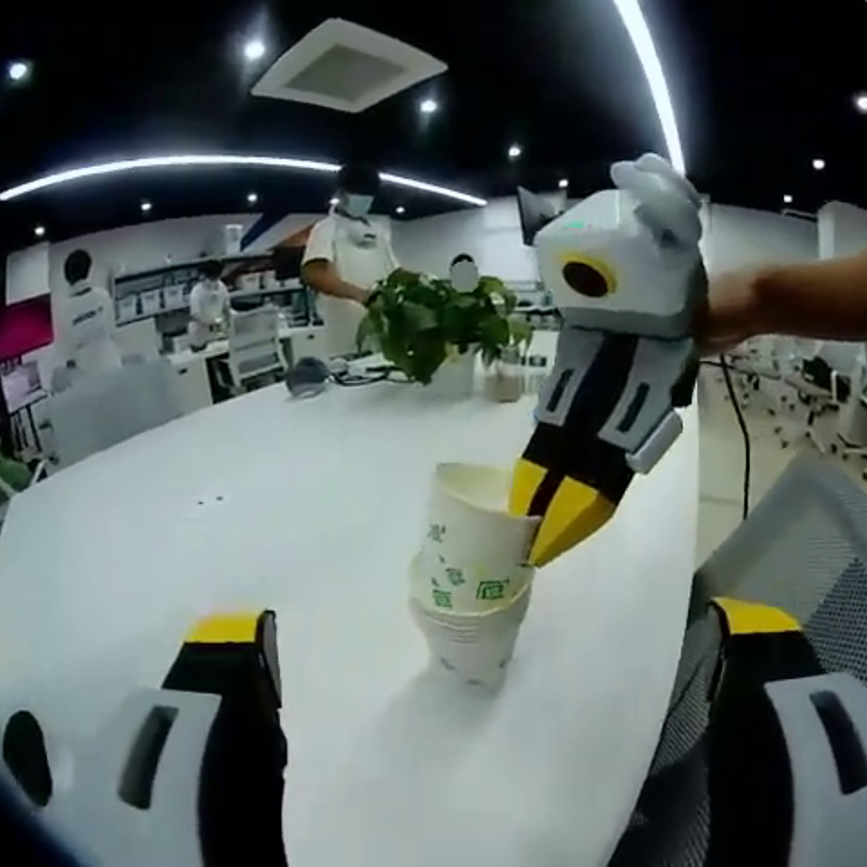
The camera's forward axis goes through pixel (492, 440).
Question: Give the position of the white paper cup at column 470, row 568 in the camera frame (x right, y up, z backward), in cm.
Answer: (-1.0, -6.7, -18.2)

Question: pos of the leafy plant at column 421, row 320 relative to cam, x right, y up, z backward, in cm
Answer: (-13.8, 22.8, -74.6)

